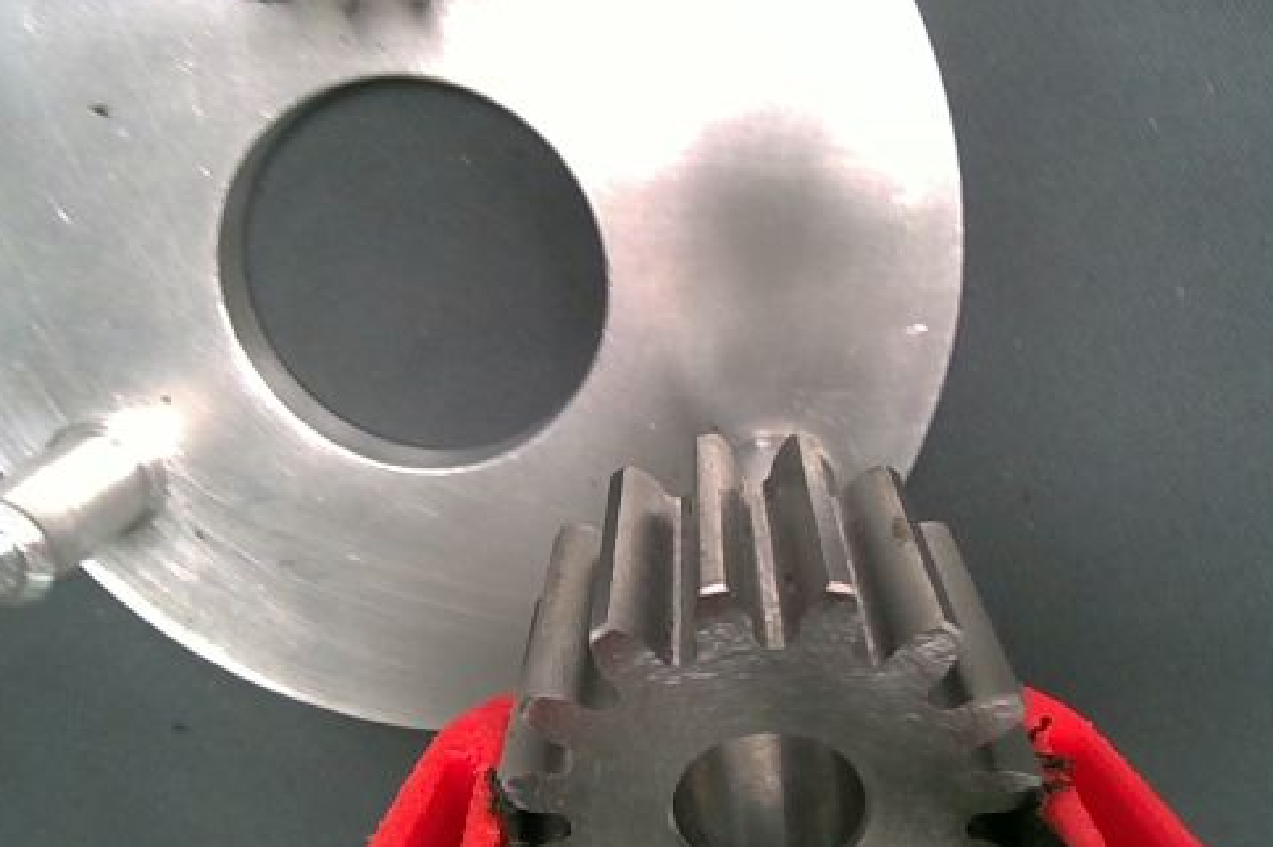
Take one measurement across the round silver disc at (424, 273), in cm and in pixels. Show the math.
Real size ≈ 10.0 cm
Endpoints: (424, 6), (424, 724)
Size in the image = 724 − 6 = 718 px
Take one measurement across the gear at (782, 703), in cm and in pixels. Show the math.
Real size ≈ 3.9 cm
Endpoints: (538, 812), (985, 613)
Size in the image = √((985 − 538)² + (812 − 613)²) = 489 px
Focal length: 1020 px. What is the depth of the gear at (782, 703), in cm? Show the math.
Distance from the camera = focal length × real size / size in the image = 1020 × 3.9 / 489 = 8.1 cm
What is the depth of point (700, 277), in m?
0.124
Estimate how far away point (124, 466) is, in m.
0.136
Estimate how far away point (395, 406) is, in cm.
14.0
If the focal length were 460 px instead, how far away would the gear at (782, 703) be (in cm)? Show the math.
Distance from the camera = focal length × real size / size in the image = 460 × 3.9 / 489 = 3.7 cm
